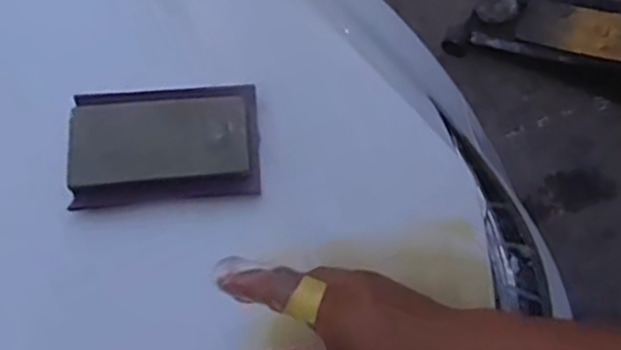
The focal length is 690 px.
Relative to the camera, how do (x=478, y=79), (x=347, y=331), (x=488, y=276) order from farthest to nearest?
(x=478, y=79) → (x=488, y=276) → (x=347, y=331)

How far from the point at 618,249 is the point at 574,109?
359mm

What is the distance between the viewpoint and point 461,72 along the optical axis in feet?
5.482

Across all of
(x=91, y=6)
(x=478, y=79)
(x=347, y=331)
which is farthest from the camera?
(x=478, y=79)

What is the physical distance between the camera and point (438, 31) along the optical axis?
1676mm

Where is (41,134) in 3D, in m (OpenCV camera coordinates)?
(-0.278, -0.045, 0.821)

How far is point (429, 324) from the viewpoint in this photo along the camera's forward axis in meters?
0.415

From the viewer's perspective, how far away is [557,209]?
149.0 centimetres

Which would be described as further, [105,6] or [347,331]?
[105,6]

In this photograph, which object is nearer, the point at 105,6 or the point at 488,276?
the point at 488,276

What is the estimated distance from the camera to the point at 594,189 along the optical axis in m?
1.483

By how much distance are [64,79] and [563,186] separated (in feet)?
3.543

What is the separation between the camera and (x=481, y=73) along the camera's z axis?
1.675 meters

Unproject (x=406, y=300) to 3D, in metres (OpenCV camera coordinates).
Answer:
(0.059, 0.075, 0.421)

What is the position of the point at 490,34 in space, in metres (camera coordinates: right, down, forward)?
(0.442, -0.342, 1.632)

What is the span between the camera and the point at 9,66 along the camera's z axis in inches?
31.46

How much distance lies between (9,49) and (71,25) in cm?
6.5

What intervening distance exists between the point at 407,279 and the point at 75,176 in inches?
11.44

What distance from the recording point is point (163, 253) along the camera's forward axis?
34.49 inches

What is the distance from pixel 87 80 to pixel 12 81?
0.071 m

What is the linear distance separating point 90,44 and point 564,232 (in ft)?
3.492

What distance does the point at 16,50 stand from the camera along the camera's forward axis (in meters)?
0.801

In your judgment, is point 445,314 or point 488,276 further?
point 488,276
